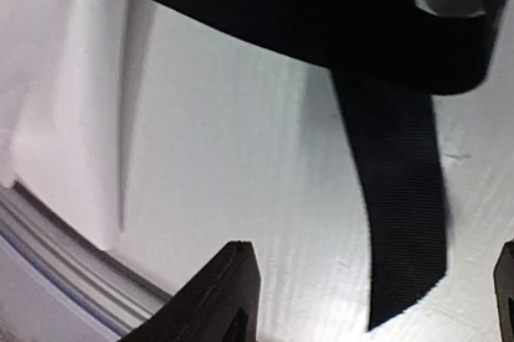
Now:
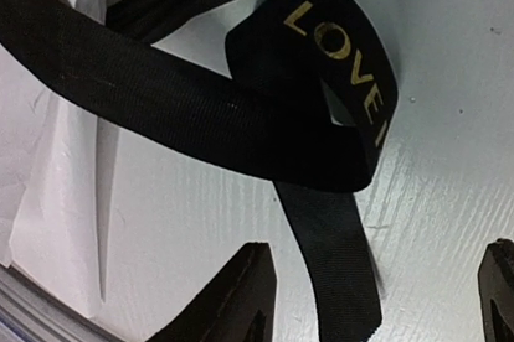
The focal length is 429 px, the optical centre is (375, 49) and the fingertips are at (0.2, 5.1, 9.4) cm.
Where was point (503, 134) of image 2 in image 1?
out of view
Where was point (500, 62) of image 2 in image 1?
out of view
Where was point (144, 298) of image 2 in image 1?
[168, 229]
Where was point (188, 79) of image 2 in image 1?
out of view
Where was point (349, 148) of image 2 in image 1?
[453, 36]
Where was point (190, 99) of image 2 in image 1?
out of view
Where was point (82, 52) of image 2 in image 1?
out of view
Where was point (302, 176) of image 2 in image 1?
[387, 71]
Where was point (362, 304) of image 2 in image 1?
[425, 250]
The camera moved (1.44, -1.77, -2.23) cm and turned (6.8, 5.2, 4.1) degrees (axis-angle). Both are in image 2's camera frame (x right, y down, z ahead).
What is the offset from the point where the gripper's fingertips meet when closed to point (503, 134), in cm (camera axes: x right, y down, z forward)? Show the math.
In image 1: out of view, so can't triangulate
Depth ~ 12.1 cm
Right of the camera ~ 3.8 cm
Down from the camera ~ 2.5 cm
Offset = (right, down, depth) - fingertips = (3.8, 2.5, 12.1) - (0.2, 5.1, 9.4) = (3.6, -2.6, 2.7) cm
Between the fingers? no
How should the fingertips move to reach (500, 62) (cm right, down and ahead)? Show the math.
In image 1: out of view, so can't triangulate
Depth ~ 11.6 cm
Right of the camera = (x - centre x) * depth / focal length = (500 - 375) * 11.6 / 429 = 3.4 cm
Down from the camera = (y - centre y) * depth / focal length = (62 - 49) * 11.6 / 429 = 0.4 cm
Offset = (right, down, depth) - fingertips = (3.4, 0.4, 11.6) - (0.2, 5.1, 9.4) = (3.2, -4.7, 2.2) cm
Between the fingers? no
